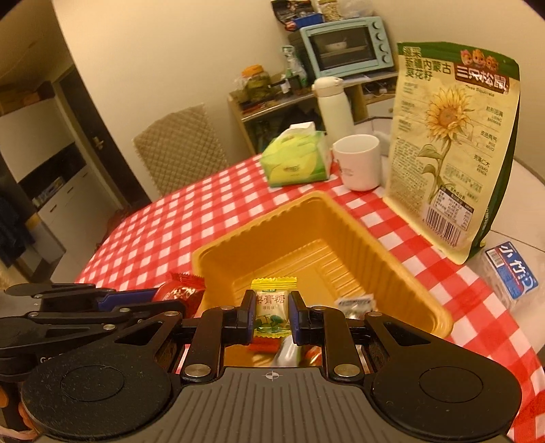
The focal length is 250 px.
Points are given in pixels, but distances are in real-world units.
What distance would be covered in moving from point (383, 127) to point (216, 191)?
1.644 feet

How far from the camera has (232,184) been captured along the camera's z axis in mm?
661

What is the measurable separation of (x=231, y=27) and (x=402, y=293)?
1498 mm

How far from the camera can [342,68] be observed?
1.021 m

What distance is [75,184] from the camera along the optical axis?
2.229 meters

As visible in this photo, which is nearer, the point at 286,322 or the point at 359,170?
the point at 286,322

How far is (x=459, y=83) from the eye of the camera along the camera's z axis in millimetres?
195

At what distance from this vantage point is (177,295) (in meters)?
0.177

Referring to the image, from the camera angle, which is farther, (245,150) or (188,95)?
(245,150)

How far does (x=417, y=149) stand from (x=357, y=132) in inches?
16.05

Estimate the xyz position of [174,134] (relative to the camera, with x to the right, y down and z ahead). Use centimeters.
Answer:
(-50.7, -52.2, 117.8)

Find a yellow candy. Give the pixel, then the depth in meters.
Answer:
(271, 307), 0.135 meters

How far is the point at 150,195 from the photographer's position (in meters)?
1.540

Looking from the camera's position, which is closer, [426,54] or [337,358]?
[337,358]

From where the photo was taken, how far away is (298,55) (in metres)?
1.072

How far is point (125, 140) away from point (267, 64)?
3.120 ft

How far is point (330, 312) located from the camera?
93mm

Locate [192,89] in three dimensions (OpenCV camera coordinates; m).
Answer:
(-0.445, -0.819, 1.206)
